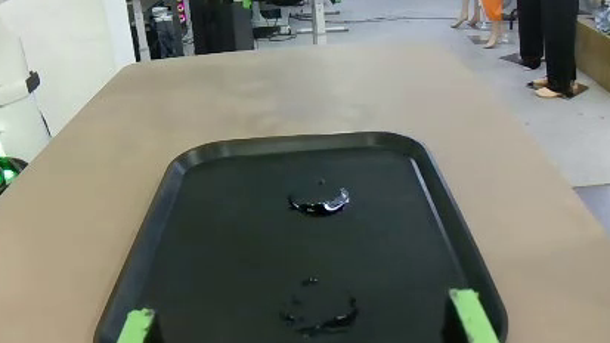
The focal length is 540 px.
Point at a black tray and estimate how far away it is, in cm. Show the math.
Pixel: (240, 271)
Edges: (120, 278), (482, 259)
Size in the image = √((482 - 120)² + (278 - 259)²) = 362 px
Real size ≈ 25.5 cm
Depth = focal length × real size / size in the image = 540 × 25.5 / 362 = 38.0 cm
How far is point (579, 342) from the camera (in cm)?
26.4
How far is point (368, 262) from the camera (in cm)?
37.0
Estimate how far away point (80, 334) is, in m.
0.336
